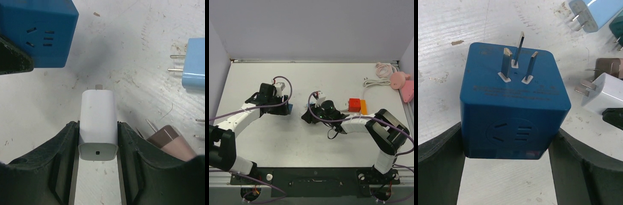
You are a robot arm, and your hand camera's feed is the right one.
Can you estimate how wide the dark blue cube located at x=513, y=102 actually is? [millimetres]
roughly 58 millimetres
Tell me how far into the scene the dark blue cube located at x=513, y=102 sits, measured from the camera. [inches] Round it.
roughly 4 inches
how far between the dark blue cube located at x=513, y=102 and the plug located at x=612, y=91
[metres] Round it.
roughly 0.11 metres
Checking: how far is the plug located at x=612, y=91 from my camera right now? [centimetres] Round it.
roughly 16 centimetres
